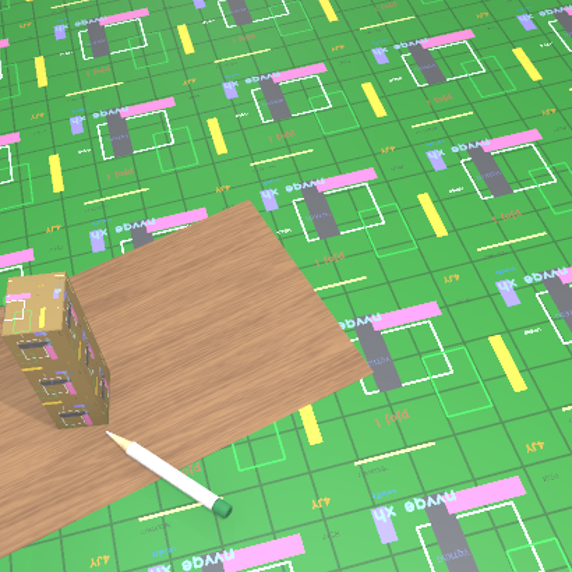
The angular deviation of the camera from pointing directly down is 37 deg.
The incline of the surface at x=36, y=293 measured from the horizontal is 0 deg.
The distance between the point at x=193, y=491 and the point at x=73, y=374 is 13 cm.
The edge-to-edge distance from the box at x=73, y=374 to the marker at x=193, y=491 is 1 cm.
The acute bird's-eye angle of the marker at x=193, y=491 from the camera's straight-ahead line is 53 deg.
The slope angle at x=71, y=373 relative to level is 90 deg.
